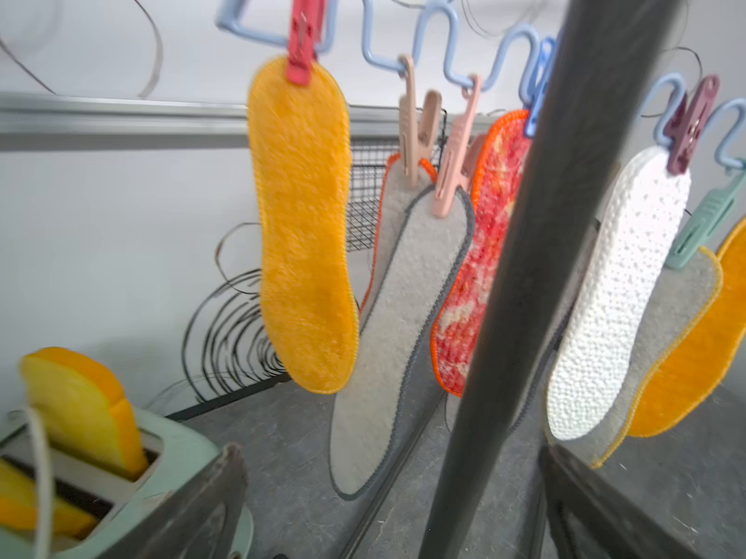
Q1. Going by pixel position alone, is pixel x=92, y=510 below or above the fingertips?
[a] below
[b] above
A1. [a]

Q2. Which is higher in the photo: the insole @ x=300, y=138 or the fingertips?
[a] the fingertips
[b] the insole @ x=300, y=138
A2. [b]

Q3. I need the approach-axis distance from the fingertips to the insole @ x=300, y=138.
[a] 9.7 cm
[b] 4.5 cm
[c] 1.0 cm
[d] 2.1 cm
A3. [a]

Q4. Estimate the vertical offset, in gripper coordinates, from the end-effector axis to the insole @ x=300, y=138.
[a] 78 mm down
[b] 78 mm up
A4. [b]

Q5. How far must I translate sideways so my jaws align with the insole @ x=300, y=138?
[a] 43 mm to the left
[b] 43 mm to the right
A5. [a]

